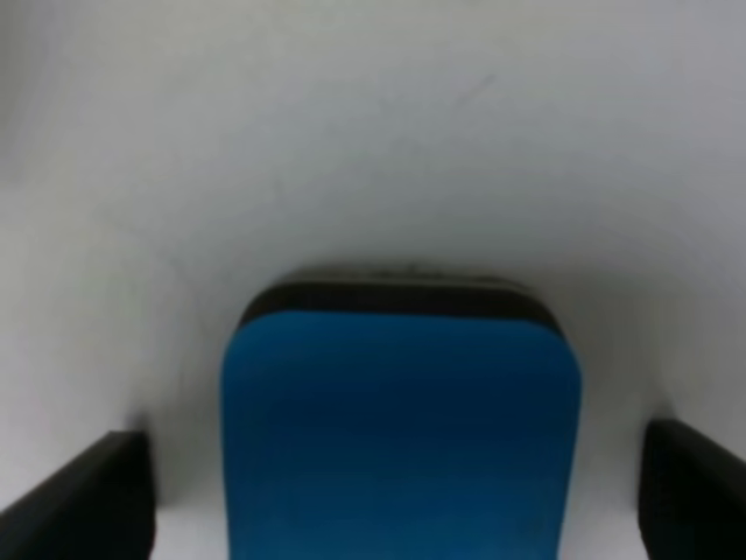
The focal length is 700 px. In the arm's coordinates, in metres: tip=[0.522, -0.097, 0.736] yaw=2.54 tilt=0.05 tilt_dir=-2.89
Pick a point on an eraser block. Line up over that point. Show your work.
Eraser block: at (402, 433)
Spot straight below the gripper: (399, 465)
Offset right in the image ~ 0.000 m
Offset up in the image ~ 0.016 m
Image right, in the arm's axes = (cos(yaw), sin(yaw)) = (cos(2.54), sin(2.54)) = (-0.824, 0.566)
Image up, in the arm's axes = (-sin(yaw), cos(yaw)) = (-0.566, -0.824)
Move = offset right * image right + offset up * image up = 0.000 * (-0.824, 0.566) + 0.016 * (-0.566, -0.824) = (-0.009, -0.013) m
Target = tip + move = (0.522, -0.097) + (-0.009, -0.013) = (0.513, -0.110) m
Length of the move = sqrt((-0.009)**2 + (-0.013)**2) = 0.016 m
Lined up already (within 0.02 m)? 0.016 < 0.02, so yes
